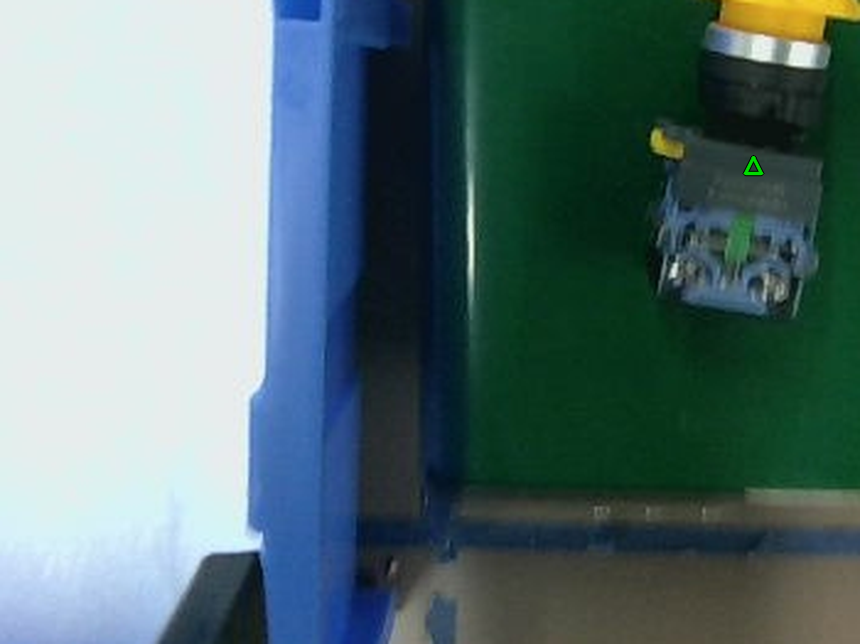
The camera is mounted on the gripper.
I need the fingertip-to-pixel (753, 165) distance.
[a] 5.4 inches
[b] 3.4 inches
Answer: a
